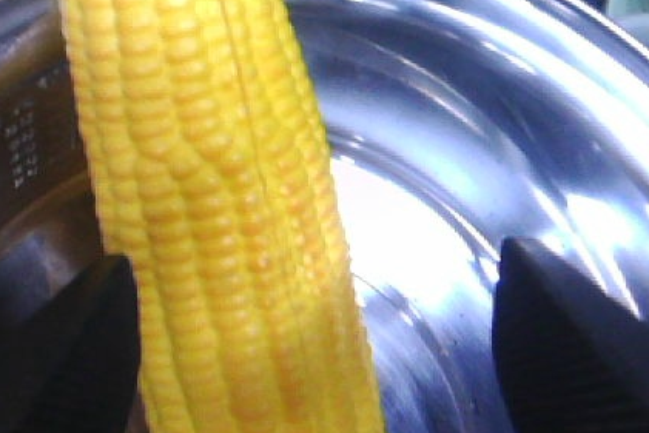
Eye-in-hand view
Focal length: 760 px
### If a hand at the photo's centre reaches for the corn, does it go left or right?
left

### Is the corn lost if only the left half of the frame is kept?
no

